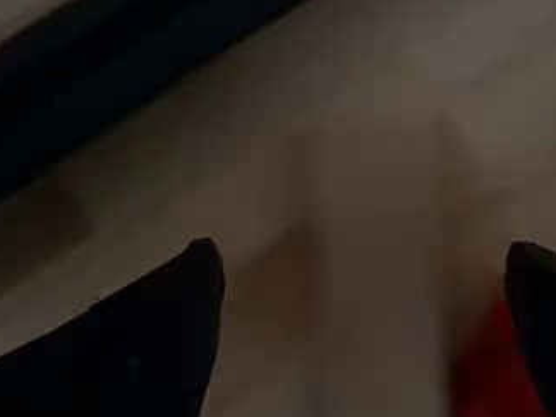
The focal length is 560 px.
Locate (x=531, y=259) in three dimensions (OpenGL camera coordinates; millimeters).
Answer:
(44, -9, -95)

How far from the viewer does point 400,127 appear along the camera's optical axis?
122 millimetres

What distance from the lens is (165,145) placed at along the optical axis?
12.1 cm

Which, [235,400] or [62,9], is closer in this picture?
[62,9]

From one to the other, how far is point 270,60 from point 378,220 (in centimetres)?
4.3

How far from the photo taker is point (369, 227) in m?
0.124

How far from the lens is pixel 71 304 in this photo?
0.411ft

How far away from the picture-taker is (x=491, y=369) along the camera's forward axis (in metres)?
0.124

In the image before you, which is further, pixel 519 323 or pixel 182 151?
pixel 182 151

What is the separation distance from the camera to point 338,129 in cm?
12.2

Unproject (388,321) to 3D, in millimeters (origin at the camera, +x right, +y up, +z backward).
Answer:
(25, -26, -127)

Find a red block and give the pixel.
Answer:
(510, 386)

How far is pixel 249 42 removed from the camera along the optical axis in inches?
4.69

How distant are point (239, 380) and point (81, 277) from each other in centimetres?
4.1

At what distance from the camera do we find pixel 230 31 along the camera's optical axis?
0.113m

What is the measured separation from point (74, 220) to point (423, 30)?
0.284 feet

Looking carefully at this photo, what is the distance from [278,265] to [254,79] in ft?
0.135

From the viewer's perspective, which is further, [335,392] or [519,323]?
[335,392]
